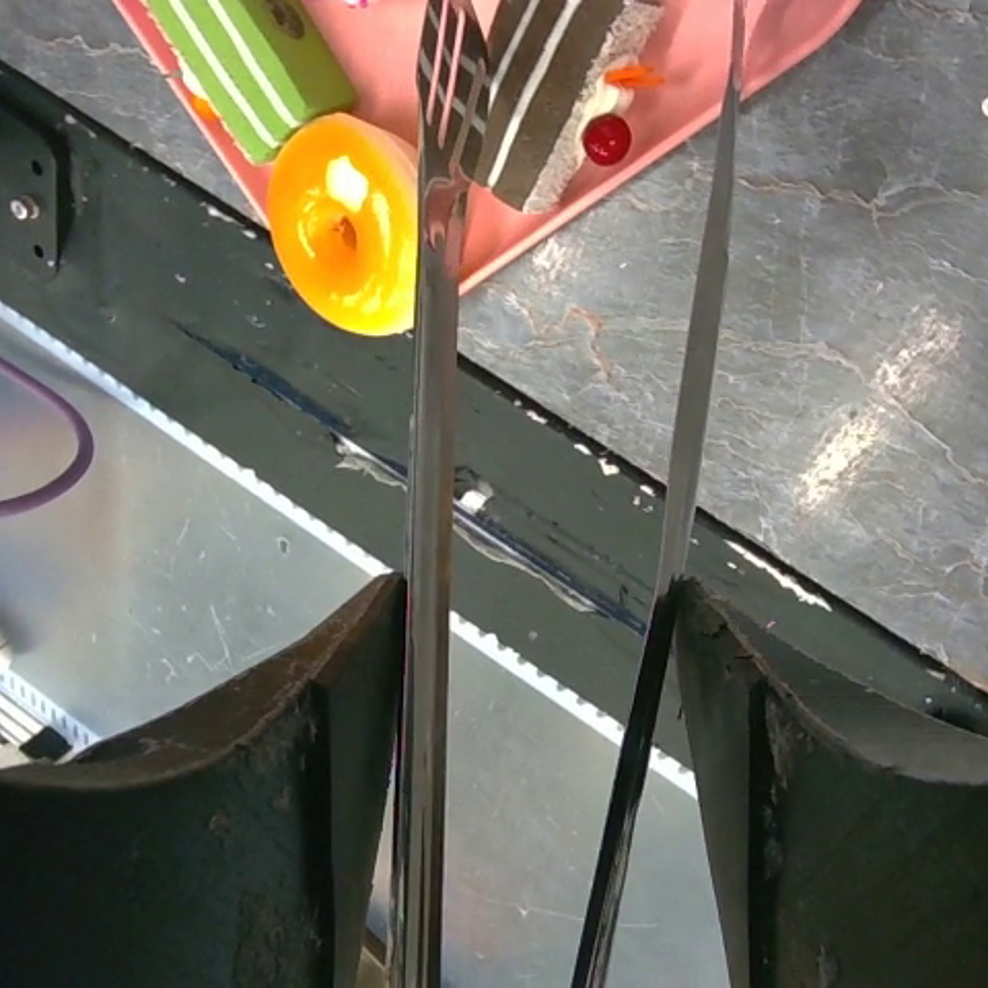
- Left or right: where is the plastic tray near [373, 42] relative to the jaws?
A. left
B. right
- A
- Give the horizontal offset in the image from the fingertips to the chocolate slice near [556, 50]. No need to be exact.
- Right: 6 mm.
- Distance the end effector must still advance to come level with the plastic tray near [373, 42]?
A. 614 mm
B. 347 mm
C. 197 mm
- C
- If the end effector travels 290 mm straight along where it's pointed, does it stop short of the chocolate slice near [556, 50]?
A. Yes
B. No
- B
